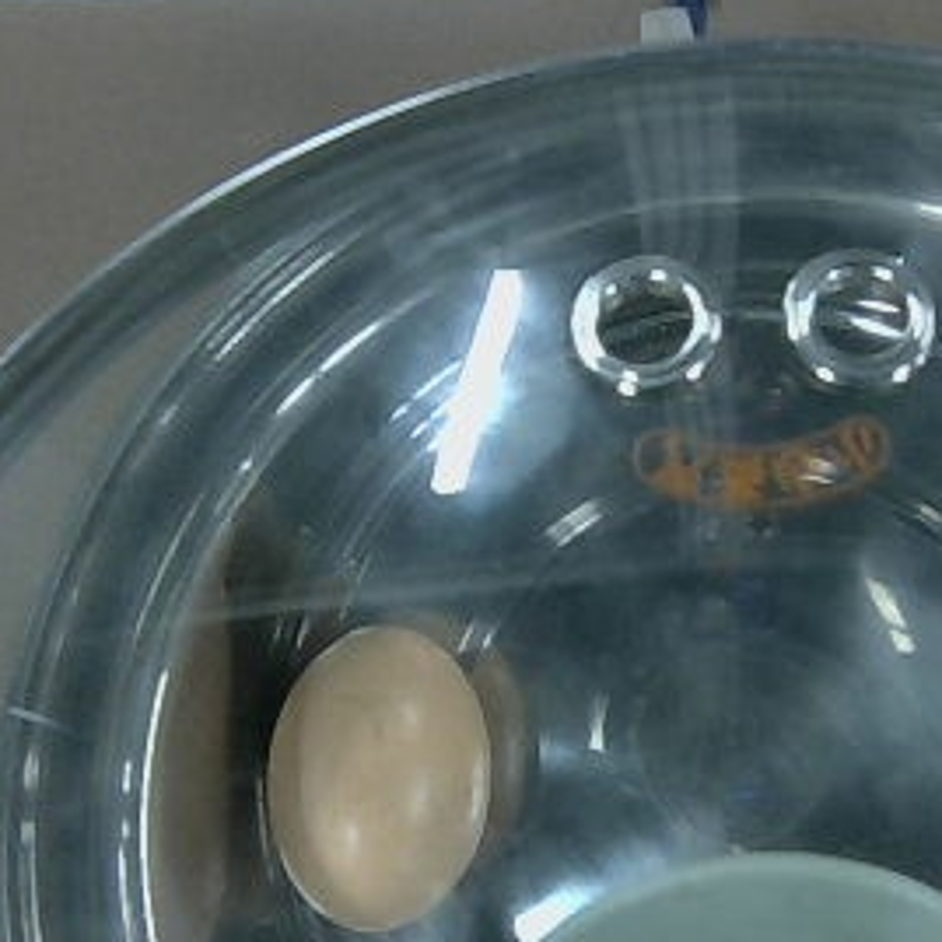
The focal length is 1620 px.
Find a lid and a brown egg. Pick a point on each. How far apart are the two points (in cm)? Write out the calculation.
Lid: pixel (614, 474), depth ≈ 27.3 cm
Brown egg: pixel (379, 754), depth ≈ 27.8 cm
Gap in the image plane ≈ 6.3 cm
Depth gap = 27.8 − 27.3 = 0.5 cm
Total distance = √(gap in the image plane² + depth gap²) = √(6.3² + 0.5²) = 6.3 cm
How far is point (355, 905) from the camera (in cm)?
27.4
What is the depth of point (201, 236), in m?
0.208
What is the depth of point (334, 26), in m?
0.372
